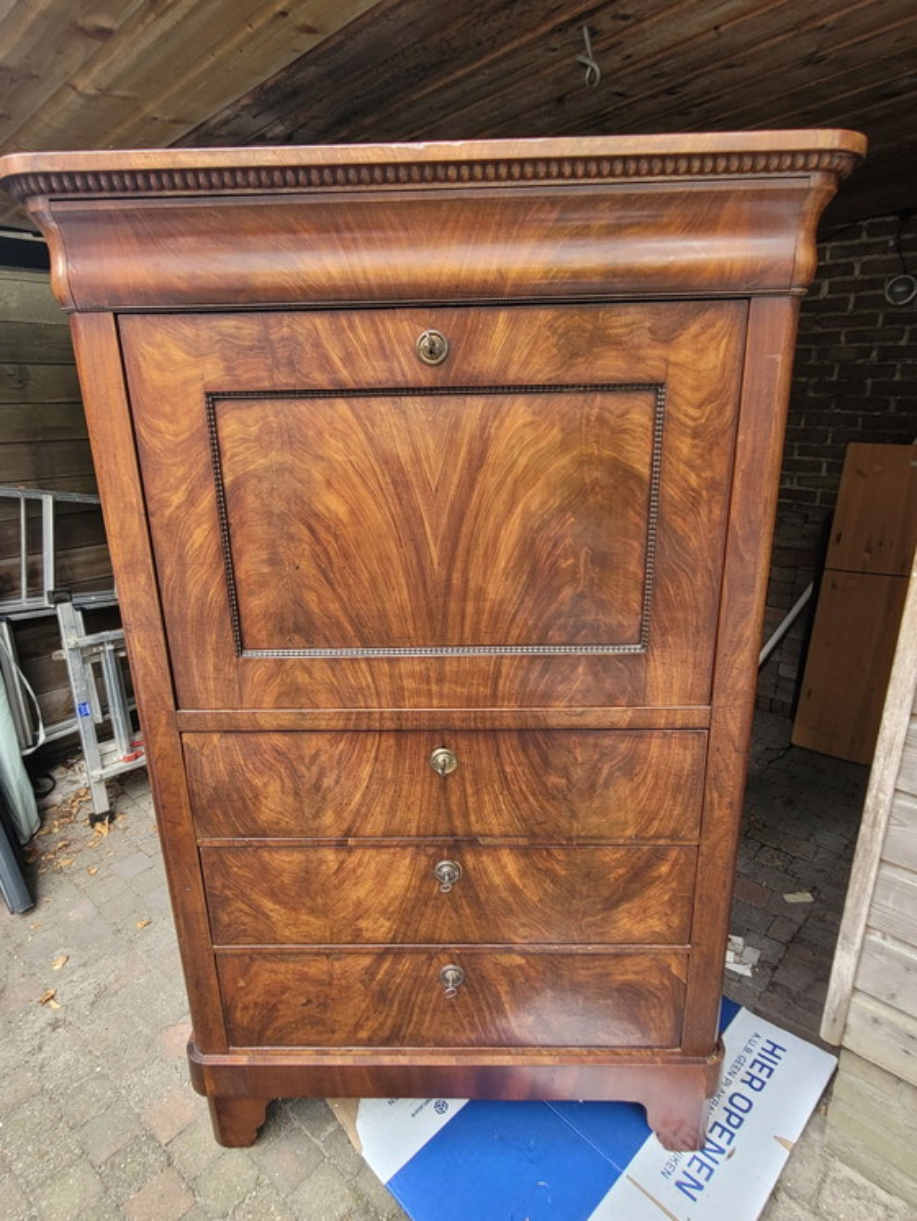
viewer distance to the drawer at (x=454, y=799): 1.32 m.
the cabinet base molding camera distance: 1.48 m.
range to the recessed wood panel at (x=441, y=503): 1.17 m.
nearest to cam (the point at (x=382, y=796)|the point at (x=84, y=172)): The point at (x=84, y=172).
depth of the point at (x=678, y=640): 1.22 m.
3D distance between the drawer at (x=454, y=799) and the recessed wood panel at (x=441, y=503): 0.49 m.
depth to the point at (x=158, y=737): 1.28 m.
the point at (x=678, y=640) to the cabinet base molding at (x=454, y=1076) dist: 0.93 m.
